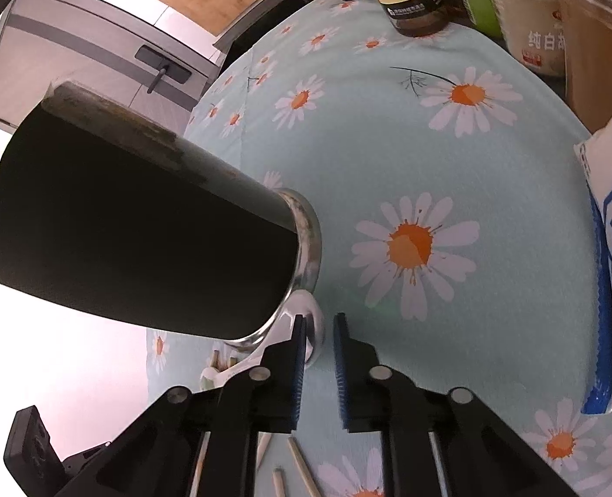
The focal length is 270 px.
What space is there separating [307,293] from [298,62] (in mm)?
283

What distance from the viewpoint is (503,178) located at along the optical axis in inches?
3.66

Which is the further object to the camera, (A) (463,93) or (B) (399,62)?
(B) (399,62)

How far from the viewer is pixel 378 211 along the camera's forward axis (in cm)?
13.3

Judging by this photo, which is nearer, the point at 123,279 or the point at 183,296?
the point at 123,279

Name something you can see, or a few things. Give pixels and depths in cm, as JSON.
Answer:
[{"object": "cup", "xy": [137, 238], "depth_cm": 8.6}]

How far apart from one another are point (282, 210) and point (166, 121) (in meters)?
1.280

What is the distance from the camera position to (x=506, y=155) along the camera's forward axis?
0.094 meters

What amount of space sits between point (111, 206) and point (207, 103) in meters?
0.513

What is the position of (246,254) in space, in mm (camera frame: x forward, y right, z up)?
(124, -28, -3)

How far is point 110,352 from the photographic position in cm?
98.4

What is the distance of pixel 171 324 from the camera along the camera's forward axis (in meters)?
0.120

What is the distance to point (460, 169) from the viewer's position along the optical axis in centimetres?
10.9

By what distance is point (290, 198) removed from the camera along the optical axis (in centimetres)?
17.1

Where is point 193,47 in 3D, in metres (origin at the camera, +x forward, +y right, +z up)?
(0.765, -0.454, 0.804)

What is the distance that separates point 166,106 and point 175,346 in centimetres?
119.1

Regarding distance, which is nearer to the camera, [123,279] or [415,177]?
[123,279]

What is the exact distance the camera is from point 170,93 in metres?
0.934
